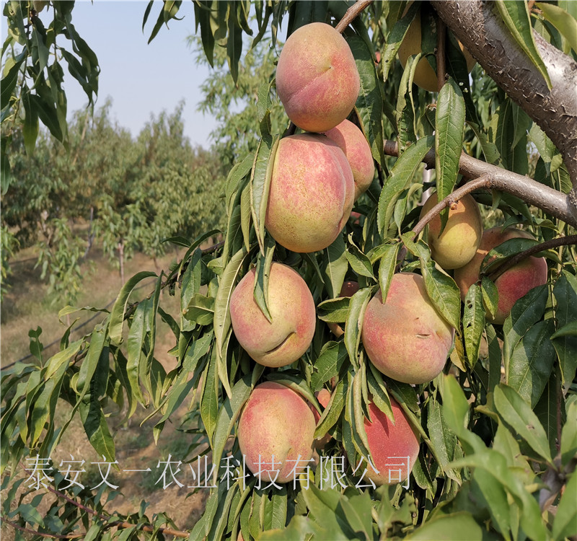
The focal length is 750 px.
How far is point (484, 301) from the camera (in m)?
0.576
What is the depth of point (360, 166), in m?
0.600
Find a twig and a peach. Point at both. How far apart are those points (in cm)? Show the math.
Twig: at (444, 204), depth ≈ 53.9 cm
Peach: at (308, 192), depth ≈ 53.6 cm
Gap in the image plane ≈ 9.9 cm
Depth gap = 53.9 - 53.6 = 0.3 cm
Straight-line distance = sqrt(gap in the image plane^2 + depth gap^2) = sqrt(9.9^2 + 0.3^2) = 9.9 cm
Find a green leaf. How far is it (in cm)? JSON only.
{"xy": [448, 138], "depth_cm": 55.1}
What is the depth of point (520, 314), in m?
0.577
